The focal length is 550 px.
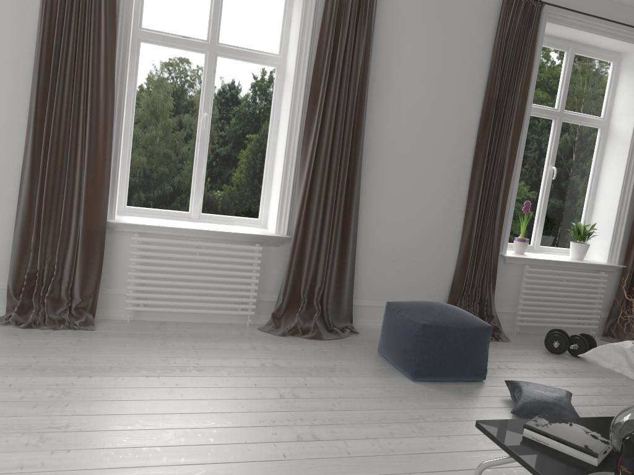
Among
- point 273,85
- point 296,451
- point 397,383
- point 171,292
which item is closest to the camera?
point 296,451

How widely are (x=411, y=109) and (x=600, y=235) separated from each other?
2.37 metres

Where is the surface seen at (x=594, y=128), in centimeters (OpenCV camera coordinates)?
(262, -102, 518)

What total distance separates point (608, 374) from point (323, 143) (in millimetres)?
2637

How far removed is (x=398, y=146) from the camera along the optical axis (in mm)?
4206

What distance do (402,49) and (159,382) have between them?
9.48 ft

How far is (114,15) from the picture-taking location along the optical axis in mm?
3389

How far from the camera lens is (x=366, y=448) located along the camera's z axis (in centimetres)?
242

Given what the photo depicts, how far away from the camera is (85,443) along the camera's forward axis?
217 cm

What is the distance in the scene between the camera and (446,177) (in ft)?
14.4

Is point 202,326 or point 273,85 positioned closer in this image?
point 202,326

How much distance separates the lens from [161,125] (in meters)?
4.00

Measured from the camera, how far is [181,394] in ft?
8.90

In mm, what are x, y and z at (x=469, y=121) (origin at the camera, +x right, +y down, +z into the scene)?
(1212, -922, 4359)

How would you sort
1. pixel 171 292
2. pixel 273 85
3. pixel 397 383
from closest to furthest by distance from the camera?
pixel 397 383 < pixel 171 292 < pixel 273 85

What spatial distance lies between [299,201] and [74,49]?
1.71 m

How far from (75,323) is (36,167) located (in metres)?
0.99

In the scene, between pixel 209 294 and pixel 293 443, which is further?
pixel 209 294

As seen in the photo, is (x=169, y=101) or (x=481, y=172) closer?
(x=169, y=101)

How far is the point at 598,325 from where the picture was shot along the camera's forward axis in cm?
509

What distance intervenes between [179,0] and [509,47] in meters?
2.51

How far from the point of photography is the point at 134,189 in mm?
4012

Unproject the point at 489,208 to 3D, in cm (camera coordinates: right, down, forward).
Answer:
(140, -24, 446)
